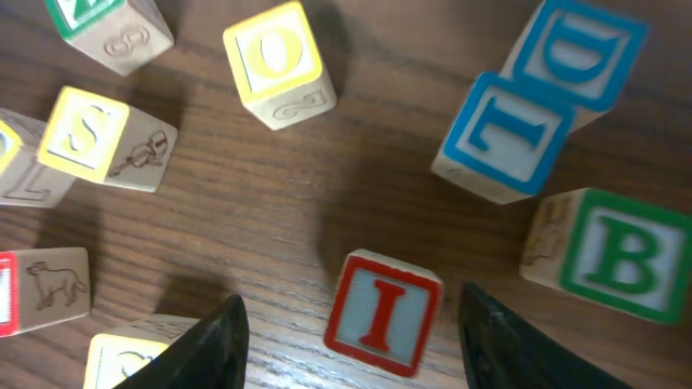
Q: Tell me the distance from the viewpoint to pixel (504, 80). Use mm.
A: 106
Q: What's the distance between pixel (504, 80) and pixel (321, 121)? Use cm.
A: 7
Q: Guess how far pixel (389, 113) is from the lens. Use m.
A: 0.14
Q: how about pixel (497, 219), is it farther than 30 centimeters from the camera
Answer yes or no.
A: no
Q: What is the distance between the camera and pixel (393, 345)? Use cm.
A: 10
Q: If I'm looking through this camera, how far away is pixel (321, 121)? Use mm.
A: 144
